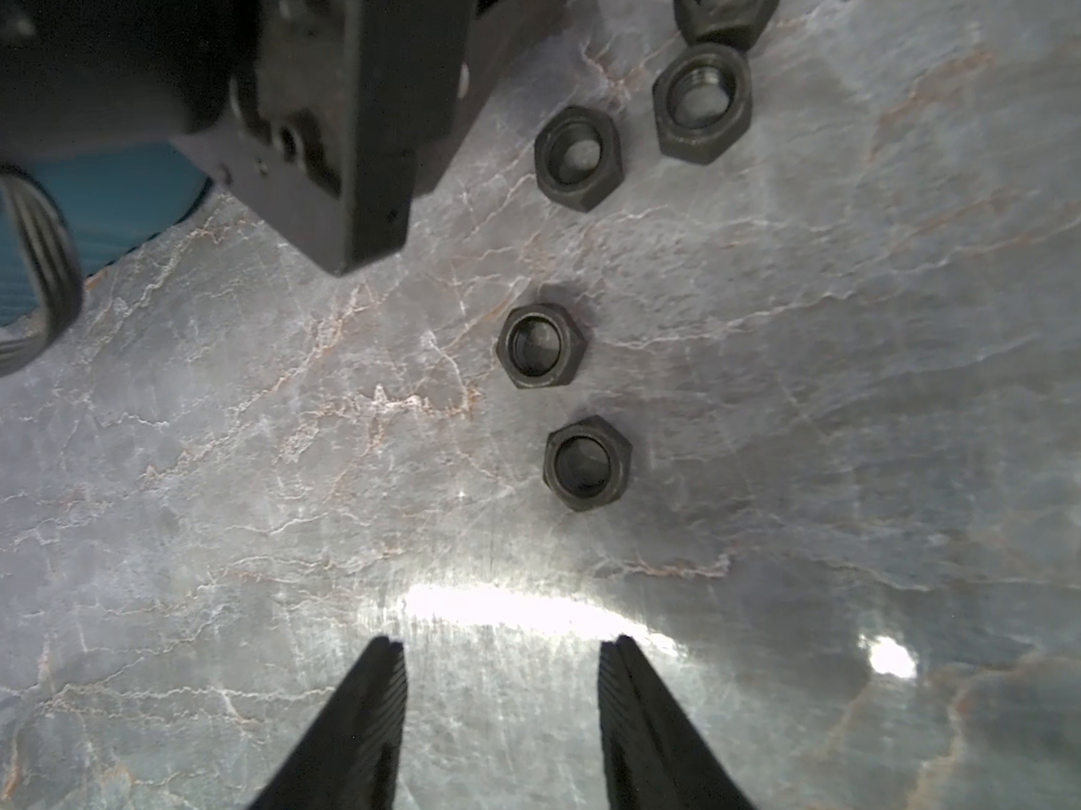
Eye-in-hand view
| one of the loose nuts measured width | 0.9 inches. |
